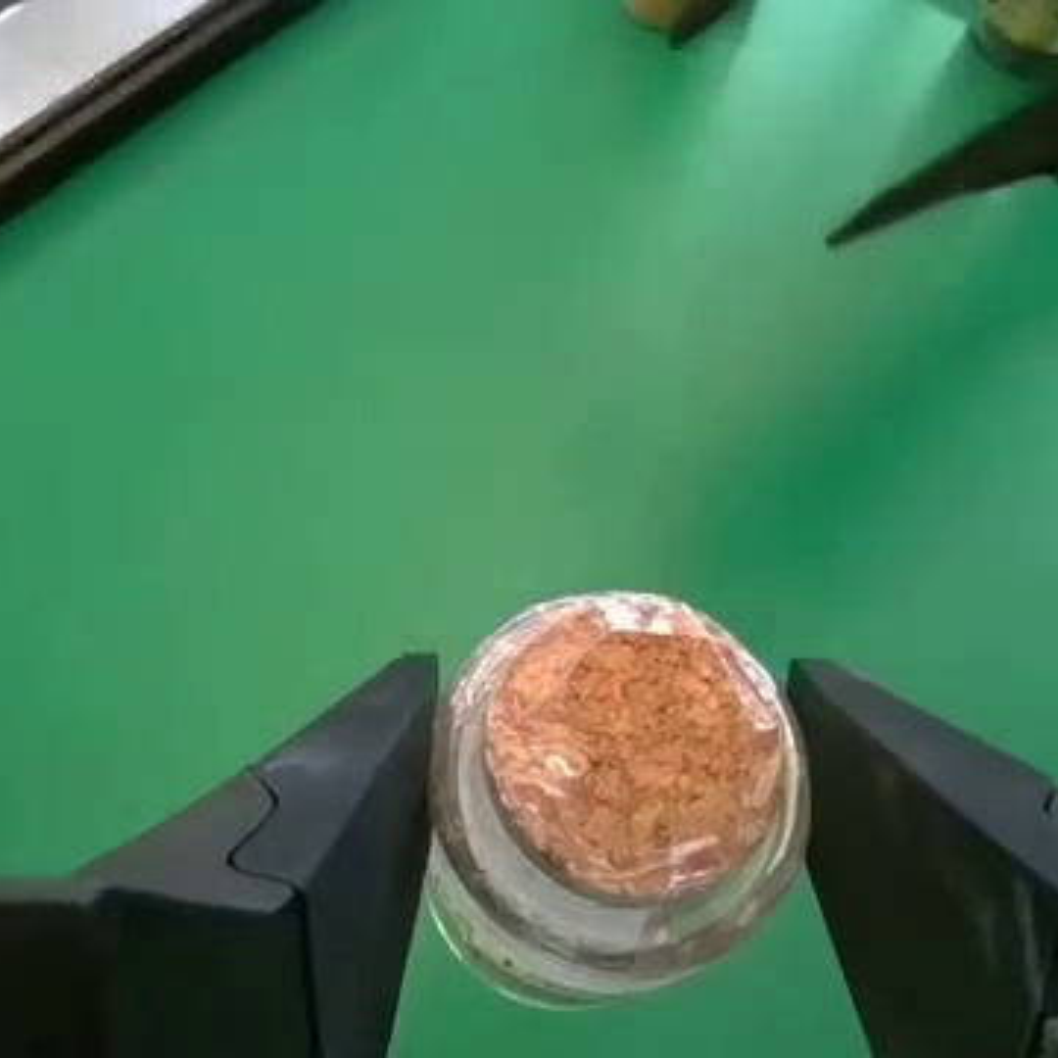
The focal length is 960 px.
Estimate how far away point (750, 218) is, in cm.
42.0
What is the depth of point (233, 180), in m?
0.402
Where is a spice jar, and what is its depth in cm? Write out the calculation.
Location: (621, 762)
Endpoints: (618, 595), (618, 994)
Size in pixels = 994 − 595 = 399 px
Actual size ≈ 3.8 cm
Distance from the camera = focal length × actual size ÷ size in pixels = 960 × 3.8 ÷ 399 = 9.1 cm
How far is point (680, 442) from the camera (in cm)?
36.5
